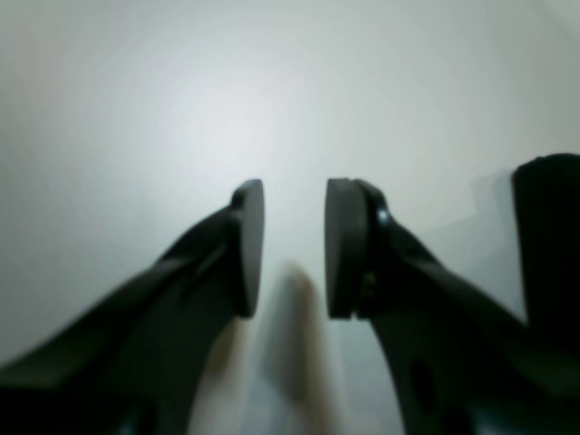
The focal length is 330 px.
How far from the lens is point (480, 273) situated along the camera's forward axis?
0.574ft

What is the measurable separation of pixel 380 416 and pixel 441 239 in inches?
3.67

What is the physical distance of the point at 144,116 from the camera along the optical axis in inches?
6.26

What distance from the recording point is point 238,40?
0.18 m

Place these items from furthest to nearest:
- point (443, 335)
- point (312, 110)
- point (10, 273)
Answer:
point (312, 110)
point (10, 273)
point (443, 335)

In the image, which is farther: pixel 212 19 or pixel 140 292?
pixel 212 19

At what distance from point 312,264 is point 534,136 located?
18.3cm

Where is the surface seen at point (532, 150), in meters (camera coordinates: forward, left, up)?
(0.211, -0.160, 0.044)

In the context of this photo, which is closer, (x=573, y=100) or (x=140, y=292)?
(x=140, y=292)

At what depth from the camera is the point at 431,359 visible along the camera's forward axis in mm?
68

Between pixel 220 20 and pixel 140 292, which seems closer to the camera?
pixel 140 292

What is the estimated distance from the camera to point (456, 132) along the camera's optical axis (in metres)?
0.20

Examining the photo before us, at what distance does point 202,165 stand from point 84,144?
0.169 ft

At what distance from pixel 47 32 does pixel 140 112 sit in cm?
6.0

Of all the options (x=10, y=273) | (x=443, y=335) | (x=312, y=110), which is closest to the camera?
(x=443, y=335)

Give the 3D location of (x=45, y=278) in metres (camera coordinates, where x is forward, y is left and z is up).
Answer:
(0.131, 0.096, -0.024)

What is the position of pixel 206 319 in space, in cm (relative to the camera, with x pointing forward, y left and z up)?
(8.3, 2.1, -2.6)

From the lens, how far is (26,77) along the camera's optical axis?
0.498 feet

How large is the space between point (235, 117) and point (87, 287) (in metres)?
0.10

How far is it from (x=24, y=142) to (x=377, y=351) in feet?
0.60

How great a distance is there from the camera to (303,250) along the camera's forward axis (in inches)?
6.19

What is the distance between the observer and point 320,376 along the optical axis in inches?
5.62

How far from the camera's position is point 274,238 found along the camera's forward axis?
15.6 cm
